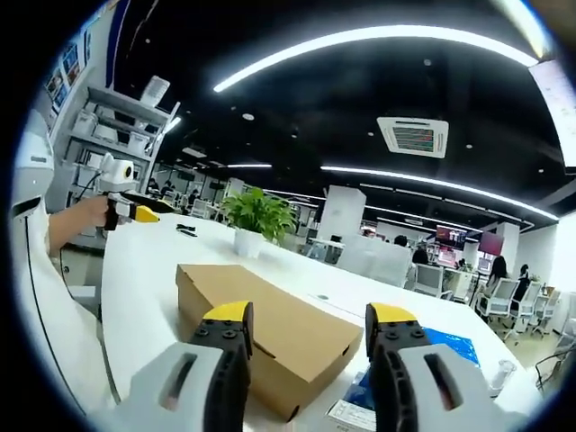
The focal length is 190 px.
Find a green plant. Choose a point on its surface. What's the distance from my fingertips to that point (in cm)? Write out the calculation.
Where the fingertips would meet: at (318, 296), depth ~ 12.8 cm
Green plant: at (250, 211), depth ~ 81.2 cm
Ahead = object depth - fingertip depth = 81.2 - 12.8 = 68.4 cm
Right of the fingertips ~ -24.0 cm
Down from the fingertips ~ -9.0 cm
Straight-line distance = sqrt(ahead**2 + right**2 + down**2) = sqrt(68.4**2 + (-24.0)**2 + (-9.0)**2) = 73.0 cm
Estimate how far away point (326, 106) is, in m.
2.384
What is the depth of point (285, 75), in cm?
191.3
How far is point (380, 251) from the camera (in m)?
1.164
